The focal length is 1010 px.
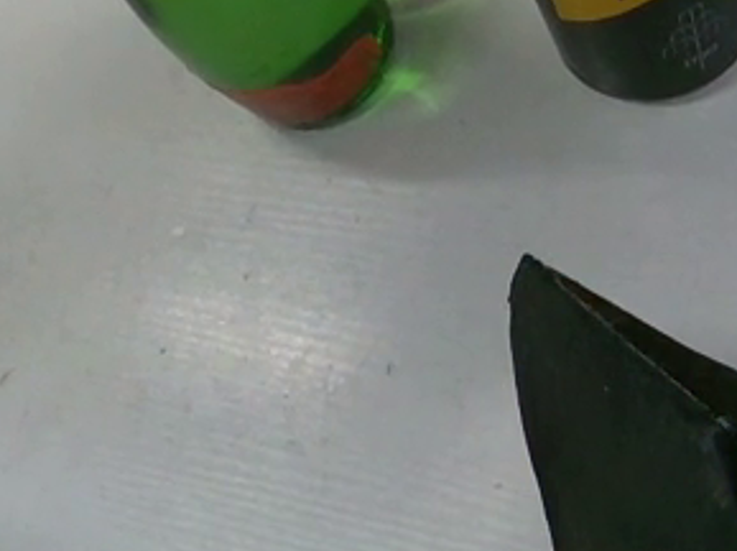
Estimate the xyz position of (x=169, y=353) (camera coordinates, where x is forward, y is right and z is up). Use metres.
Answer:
(0.334, -0.067, -0.026)

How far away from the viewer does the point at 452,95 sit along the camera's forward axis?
12.78 inches

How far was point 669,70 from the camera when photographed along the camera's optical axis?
0.915ft

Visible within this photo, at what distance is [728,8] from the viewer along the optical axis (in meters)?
0.27

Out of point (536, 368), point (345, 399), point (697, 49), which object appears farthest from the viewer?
point (345, 399)

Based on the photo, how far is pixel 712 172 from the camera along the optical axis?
28.7 cm

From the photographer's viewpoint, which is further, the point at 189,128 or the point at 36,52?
the point at 36,52

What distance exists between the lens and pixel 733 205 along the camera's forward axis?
283 millimetres

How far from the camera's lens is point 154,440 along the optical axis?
0.33 metres

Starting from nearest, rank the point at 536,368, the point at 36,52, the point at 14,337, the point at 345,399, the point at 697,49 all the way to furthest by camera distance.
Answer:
1. the point at 536,368
2. the point at 697,49
3. the point at 345,399
4. the point at 14,337
5. the point at 36,52

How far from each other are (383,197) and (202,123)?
80 mm

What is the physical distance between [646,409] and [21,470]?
28.5 cm

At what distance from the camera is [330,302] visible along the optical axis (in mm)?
318

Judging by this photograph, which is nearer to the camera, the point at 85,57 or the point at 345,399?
the point at 345,399

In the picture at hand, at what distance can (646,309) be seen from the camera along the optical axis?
28.3 cm

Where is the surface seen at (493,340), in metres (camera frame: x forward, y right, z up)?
(0.296, 0.035, -0.018)

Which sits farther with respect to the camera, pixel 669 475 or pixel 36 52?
pixel 36 52

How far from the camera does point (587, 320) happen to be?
0.12 meters

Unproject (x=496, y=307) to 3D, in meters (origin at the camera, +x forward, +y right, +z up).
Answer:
(0.298, 0.036, -0.009)

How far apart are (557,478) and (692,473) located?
0.133ft

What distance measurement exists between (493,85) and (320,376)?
0.11 meters

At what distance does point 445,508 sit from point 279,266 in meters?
0.09
